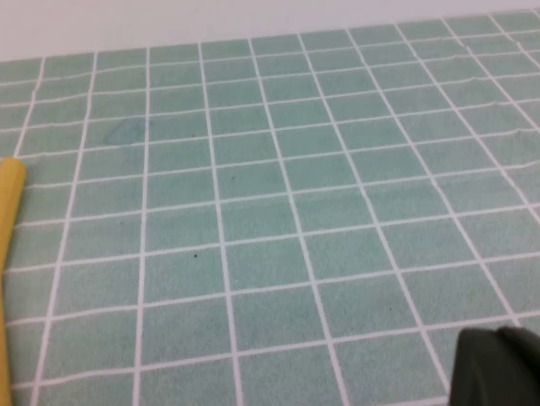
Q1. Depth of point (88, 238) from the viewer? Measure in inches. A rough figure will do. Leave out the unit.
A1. 14

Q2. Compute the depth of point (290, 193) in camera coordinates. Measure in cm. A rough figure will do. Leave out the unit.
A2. 37

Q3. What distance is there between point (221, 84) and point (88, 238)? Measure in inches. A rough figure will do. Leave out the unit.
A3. 8

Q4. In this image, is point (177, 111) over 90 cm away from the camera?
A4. no

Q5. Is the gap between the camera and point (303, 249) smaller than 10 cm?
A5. no

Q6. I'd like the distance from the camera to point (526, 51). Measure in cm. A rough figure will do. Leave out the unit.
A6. 51

